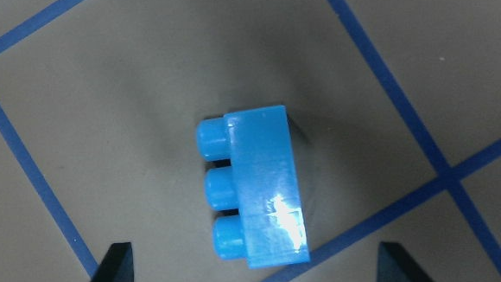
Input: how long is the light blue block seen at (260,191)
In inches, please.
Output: 3.5in.
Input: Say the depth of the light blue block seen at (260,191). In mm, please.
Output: 229mm.
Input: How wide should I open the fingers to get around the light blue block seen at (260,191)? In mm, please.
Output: 57mm.
